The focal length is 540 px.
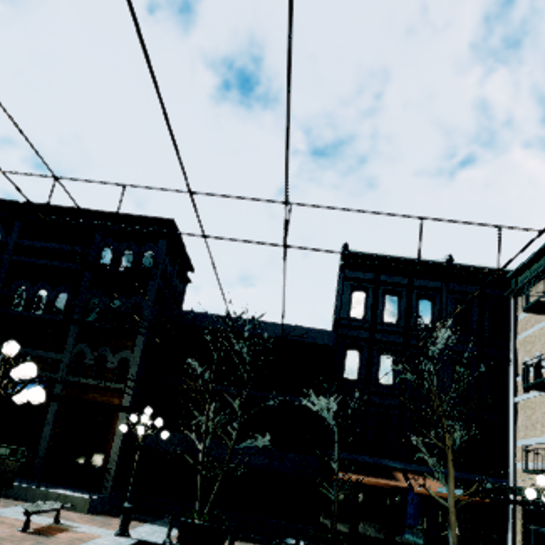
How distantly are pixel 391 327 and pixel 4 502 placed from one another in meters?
18.1

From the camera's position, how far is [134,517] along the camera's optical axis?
63.5 ft

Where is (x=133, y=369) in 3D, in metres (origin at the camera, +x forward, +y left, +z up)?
(22.04, 5.94, -4.21)

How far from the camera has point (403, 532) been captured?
23.2 meters

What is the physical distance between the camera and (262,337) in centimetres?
2516

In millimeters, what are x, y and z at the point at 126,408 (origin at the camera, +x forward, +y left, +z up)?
(21312, 6042, -5662)

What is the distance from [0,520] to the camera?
14.0m

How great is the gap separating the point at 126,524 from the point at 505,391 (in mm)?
18183

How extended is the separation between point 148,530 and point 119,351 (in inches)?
314

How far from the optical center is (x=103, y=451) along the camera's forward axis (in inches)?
838

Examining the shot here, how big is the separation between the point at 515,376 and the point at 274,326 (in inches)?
402

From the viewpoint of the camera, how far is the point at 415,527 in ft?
76.2

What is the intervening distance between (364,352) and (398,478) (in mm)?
5866

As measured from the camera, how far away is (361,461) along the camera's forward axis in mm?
23801

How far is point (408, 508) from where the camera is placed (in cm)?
2349

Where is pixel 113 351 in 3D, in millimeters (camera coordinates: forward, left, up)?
(22480, 6935, -3507)

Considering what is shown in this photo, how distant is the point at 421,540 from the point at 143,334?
14.8 metres

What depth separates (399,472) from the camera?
77.4 feet
